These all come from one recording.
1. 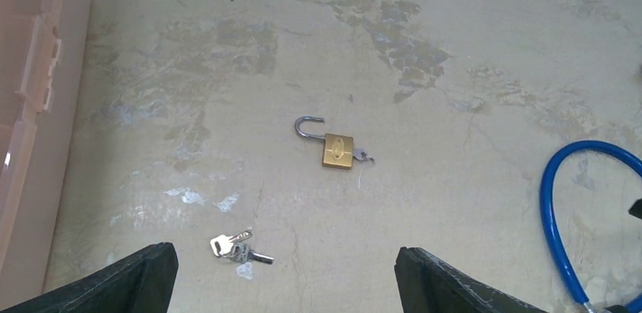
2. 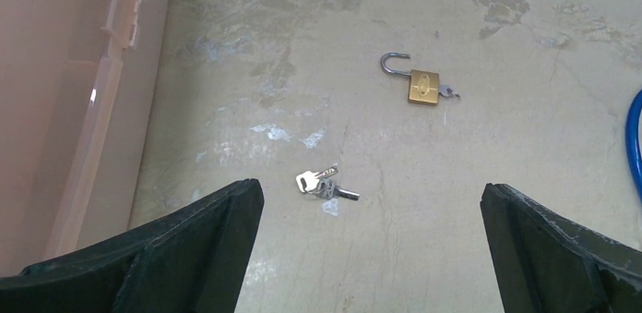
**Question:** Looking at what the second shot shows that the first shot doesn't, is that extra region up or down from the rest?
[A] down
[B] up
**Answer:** A

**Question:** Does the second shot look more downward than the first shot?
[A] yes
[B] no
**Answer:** A

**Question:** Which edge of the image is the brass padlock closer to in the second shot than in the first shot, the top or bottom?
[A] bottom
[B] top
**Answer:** B

